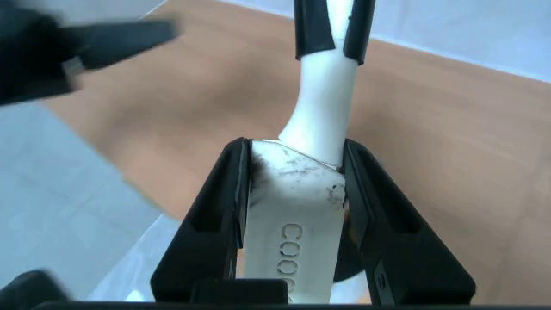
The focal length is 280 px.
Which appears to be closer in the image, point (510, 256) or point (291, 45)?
point (510, 256)

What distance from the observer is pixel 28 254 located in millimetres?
1065

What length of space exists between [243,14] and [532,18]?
2.208 feet

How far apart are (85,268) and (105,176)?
1.662 feet

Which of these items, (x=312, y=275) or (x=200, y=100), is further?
(x=200, y=100)

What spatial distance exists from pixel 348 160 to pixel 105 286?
1.694 metres

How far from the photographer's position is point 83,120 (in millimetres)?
722

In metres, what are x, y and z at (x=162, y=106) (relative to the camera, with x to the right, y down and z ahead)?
(-0.268, -0.112, 0.682)

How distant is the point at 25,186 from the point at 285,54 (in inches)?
38.17

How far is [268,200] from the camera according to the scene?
0.127m

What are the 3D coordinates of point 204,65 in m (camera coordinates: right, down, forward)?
(-0.181, -0.230, 0.742)

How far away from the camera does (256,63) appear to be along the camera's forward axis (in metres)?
0.704

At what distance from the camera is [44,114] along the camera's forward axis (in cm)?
87.1

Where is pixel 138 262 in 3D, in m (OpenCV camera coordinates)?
(-0.680, 0.552, 1.415)

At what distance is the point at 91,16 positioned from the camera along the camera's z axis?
0.825 meters

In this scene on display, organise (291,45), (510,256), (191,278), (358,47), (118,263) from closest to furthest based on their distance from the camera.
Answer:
(191,278)
(358,47)
(510,256)
(291,45)
(118,263)

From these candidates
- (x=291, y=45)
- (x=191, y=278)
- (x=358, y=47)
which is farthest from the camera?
(x=291, y=45)

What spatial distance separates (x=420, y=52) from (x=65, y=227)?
1.364 metres

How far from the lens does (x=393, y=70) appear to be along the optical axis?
0.601 m

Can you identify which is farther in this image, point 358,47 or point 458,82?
point 458,82

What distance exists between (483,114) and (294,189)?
529 mm

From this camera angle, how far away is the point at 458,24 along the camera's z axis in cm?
54.2

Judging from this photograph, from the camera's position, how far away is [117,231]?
1.326 m
